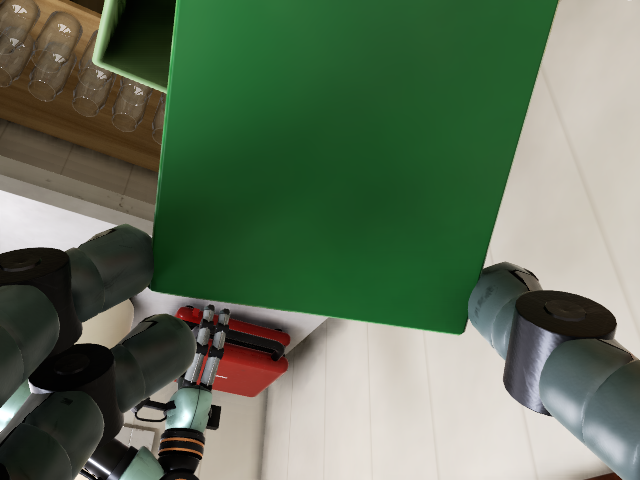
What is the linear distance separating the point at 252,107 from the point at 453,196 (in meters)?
0.05

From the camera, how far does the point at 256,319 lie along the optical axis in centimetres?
136.5

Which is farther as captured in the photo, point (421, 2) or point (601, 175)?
point (601, 175)

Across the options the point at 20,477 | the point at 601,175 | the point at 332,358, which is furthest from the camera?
the point at 332,358

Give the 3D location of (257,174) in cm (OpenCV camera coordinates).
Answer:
(-1.3, -1.4, 11.3)

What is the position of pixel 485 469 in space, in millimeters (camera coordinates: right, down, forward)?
(245, 339, 794)

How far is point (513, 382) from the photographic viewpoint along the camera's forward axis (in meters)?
0.11

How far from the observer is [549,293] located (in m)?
0.11

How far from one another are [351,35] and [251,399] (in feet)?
5.35

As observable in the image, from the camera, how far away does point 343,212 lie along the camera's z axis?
0.12 m

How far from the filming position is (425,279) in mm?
123

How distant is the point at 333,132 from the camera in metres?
0.11

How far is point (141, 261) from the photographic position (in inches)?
4.47

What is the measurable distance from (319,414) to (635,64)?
0.99m

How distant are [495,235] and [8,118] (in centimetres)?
156.1

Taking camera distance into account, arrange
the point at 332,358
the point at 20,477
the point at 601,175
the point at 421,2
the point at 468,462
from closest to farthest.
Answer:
the point at 20,477, the point at 421,2, the point at 601,175, the point at 468,462, the point at 332,358

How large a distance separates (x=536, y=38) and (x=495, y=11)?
10mm

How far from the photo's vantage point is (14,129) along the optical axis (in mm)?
1740

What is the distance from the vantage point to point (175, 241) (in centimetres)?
11.6

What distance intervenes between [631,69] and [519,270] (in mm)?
808

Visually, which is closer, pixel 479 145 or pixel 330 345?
pixel 479 145

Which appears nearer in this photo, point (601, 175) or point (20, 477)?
point (20, 477)

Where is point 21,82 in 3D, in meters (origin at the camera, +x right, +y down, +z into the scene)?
(-0.889, -0.469, 1.599)
